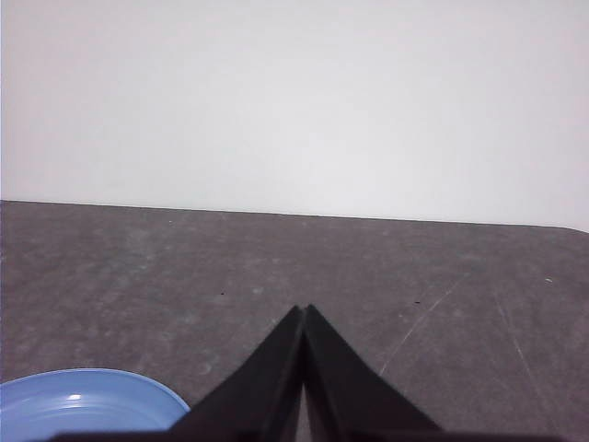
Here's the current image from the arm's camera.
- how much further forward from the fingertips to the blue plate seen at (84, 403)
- 0.131 m
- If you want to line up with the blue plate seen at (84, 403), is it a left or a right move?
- left
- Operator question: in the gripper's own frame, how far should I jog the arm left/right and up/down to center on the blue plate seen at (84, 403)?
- left 0.159 m and down 0.163 m
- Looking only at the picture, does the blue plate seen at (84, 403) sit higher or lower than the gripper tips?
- lower
